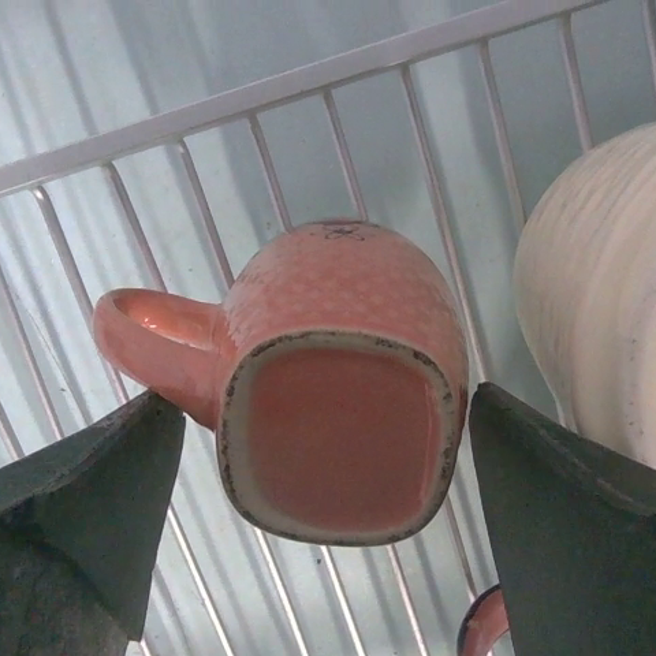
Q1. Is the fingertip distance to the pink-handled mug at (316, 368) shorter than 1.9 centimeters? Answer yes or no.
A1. No.

